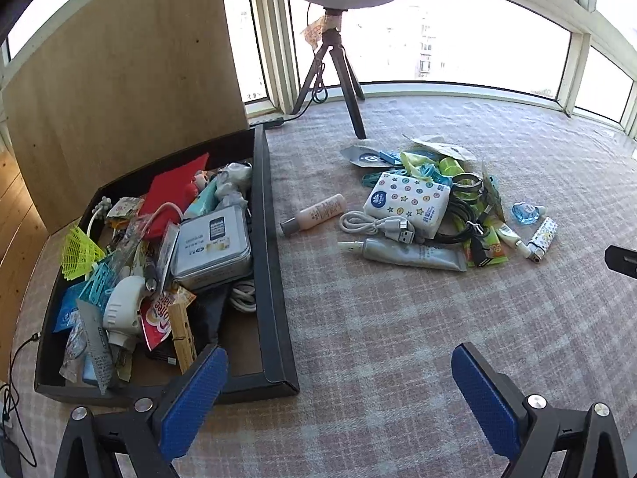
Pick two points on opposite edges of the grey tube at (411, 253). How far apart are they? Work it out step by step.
True span ≈ 12.6 cm
Edge pixels: (338, 246), (465, 259)
Apparent span = √((465 - 338)² + (259 - 246)²) = 128 px
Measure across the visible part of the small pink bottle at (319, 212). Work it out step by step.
True span ≈ 7.3 cm
Edge pixels: (281, 230), (345, 201)
Apparent span = √((345 - 281)² + (230 - 201)²) = 70 px
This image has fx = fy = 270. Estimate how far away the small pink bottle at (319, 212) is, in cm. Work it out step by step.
Depth = focal length · true span / apparent span = 270 · 7.3 / 70 = 28.2 cm
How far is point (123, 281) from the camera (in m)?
0.184
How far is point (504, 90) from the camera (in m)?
0.535
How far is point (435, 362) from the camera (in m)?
0.192
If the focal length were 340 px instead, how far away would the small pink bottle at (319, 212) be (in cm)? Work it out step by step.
Depth = focal length · true span / apparent span = 340 · 7.3 / 70 = 35.5 cm
